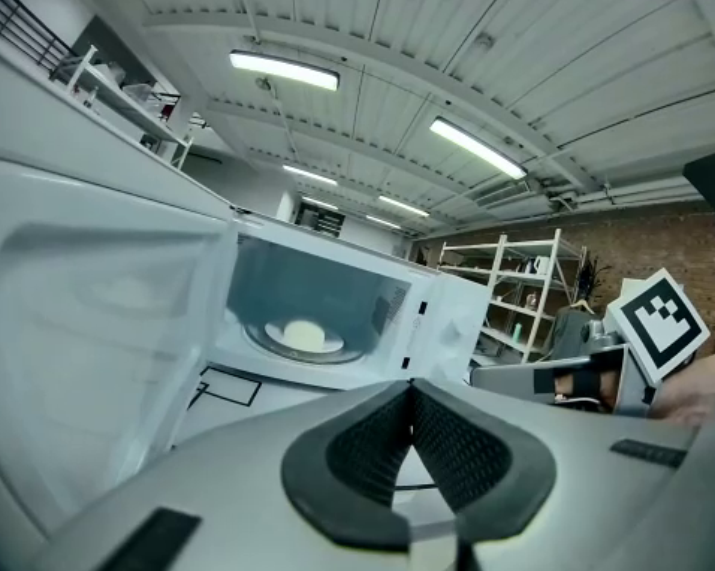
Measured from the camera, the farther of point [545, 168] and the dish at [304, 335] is point [545, 168].
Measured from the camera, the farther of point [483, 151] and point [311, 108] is point [311, 108].
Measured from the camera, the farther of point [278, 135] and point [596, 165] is point [278, 135].
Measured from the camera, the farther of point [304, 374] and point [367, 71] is point [367, 71].
